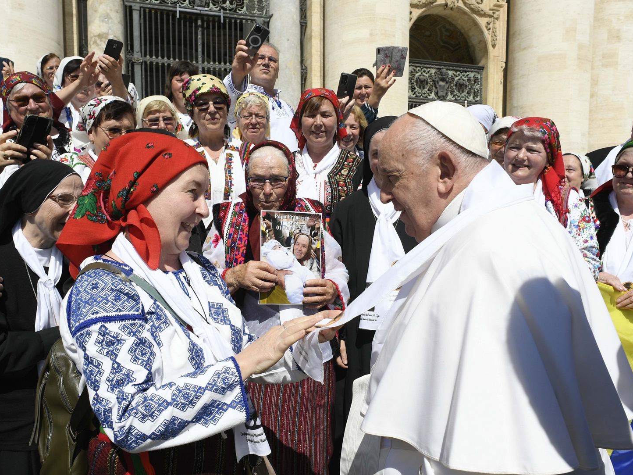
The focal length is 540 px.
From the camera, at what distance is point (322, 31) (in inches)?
468

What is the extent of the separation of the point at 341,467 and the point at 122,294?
43.7 inches

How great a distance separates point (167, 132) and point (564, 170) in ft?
11.5

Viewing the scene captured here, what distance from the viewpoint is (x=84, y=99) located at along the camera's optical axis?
5929mm

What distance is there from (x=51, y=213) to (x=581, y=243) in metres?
3.56

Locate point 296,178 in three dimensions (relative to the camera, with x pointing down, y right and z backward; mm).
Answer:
(-446, -153, -4091)

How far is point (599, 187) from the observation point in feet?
14.8

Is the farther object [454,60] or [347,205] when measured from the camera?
[454,60]

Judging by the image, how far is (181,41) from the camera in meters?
10.1

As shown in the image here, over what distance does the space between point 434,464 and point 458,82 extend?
1280 cm

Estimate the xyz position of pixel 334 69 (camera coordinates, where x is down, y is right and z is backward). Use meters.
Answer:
(-3.11, 0.33, -10.09)

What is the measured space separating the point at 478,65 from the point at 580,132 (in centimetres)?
366

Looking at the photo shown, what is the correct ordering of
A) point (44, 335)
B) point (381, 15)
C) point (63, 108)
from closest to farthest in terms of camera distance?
point (44, 335) < point (63, 108) < point (381, 15)

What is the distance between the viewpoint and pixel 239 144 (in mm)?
4980

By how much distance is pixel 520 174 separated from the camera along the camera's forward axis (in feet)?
13.3

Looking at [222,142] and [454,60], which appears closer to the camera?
[222,142]

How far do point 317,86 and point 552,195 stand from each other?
8346 millimetres

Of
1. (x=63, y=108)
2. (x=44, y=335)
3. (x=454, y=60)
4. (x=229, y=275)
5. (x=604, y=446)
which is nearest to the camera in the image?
(x=604, y=446)

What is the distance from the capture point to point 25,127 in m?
3.24

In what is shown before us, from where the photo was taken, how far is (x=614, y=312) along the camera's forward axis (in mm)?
4025

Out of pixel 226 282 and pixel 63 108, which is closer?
pixel 226 282

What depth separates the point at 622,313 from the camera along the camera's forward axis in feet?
13.2

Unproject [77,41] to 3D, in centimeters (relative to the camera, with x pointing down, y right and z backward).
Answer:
(-369, -450, -1008)
